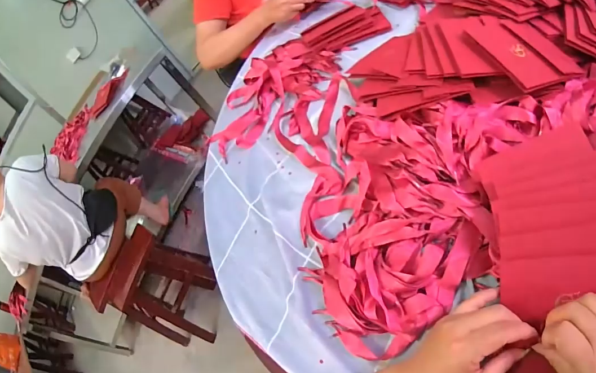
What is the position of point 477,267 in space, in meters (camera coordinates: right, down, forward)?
(0.200, 0.091, 0.346)

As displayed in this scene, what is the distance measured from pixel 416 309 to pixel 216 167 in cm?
47.5

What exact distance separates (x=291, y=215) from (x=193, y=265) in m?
1.264

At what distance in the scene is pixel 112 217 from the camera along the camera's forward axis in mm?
1352

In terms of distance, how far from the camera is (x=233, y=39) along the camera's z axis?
2.906 feet

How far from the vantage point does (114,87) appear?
5.523 ft

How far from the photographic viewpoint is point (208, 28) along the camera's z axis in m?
0.924

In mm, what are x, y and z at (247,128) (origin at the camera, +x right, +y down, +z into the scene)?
(-105, -114, 686)

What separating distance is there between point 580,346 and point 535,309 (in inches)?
3.57

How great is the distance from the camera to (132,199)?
5.321ft

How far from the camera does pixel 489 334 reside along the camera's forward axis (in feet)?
0.743

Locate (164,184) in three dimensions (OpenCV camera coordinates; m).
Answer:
(-0.872, -0.031, 2.118)

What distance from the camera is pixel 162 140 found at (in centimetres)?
225.9

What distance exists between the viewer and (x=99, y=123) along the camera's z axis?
1580 mm

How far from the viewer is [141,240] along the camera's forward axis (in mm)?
1377

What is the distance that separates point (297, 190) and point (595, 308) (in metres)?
0.429

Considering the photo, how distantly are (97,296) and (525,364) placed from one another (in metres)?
1.608
